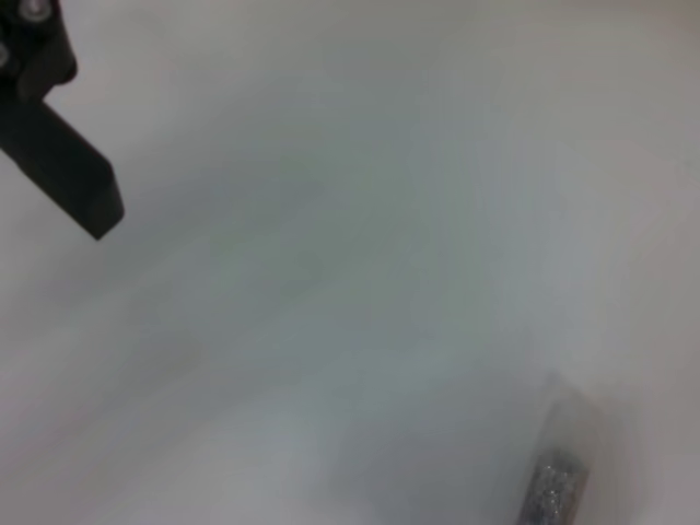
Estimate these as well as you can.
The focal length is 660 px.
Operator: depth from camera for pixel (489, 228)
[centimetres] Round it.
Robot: 22 centimeters
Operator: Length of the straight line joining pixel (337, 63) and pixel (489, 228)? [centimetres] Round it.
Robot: 8 centimeters
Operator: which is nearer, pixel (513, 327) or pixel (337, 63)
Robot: pixel (513, 327)
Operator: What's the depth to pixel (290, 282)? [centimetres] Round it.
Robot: 22 centimeters
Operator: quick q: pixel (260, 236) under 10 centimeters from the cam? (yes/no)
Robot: no
